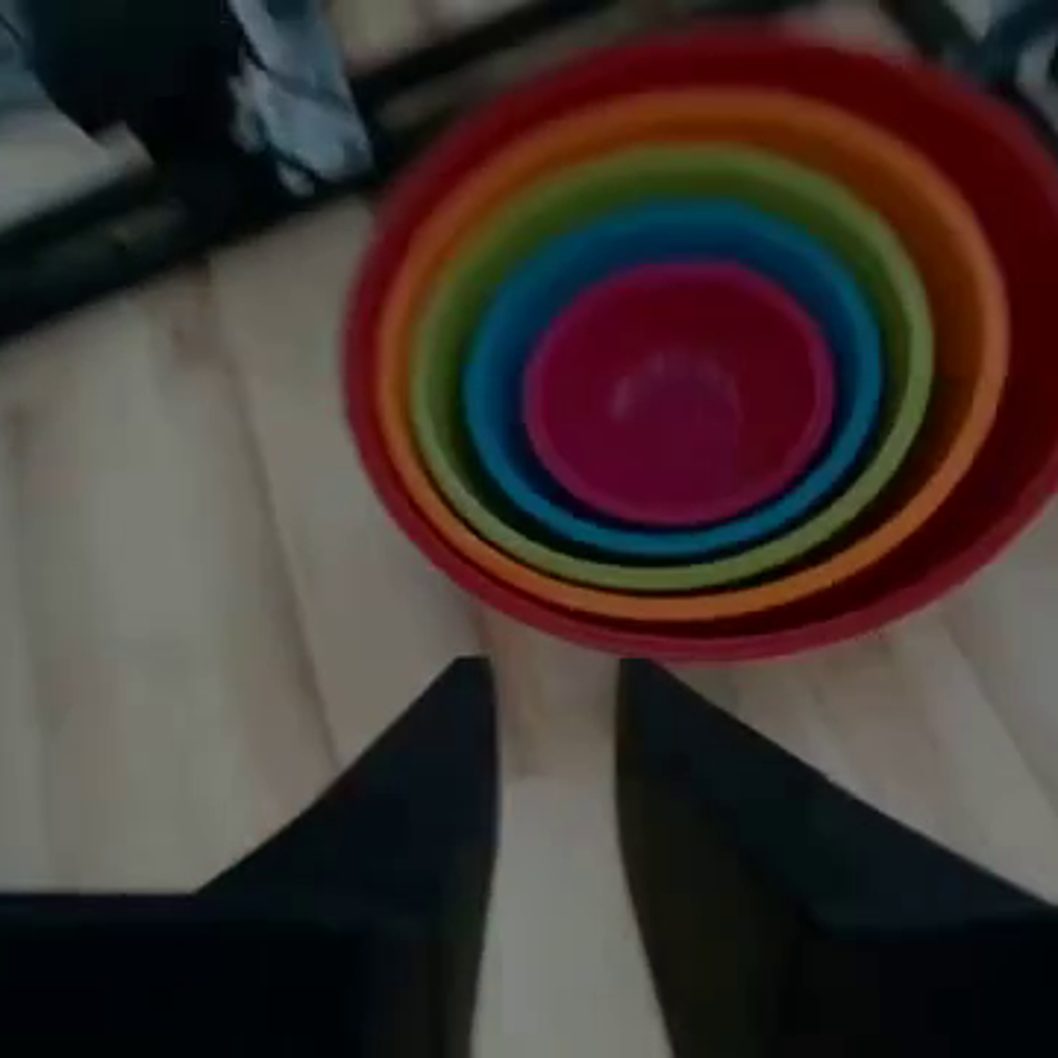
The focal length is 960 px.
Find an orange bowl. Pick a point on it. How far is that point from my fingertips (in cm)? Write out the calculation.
Where the fingertips would meet: pixel (553, 695), depth ≈ 10.9 cm
Orange bowl: pixel (780, 121), depth ≈ 35.5 cm
Ahead = object depth − fingertip depth = 35.5 − 10.9 = 24.6 cm
Right of the fingertips ≈ 10.9 cm
Down from the fingertips ≈ -17.2 cm
Straight-line distance = √(ahead² + right² + down²) = √(24.6² + 10.9² + (-17.2)²) = 31.9 cm
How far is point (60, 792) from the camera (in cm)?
41.8
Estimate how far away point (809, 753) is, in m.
0.359
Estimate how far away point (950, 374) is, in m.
0.304
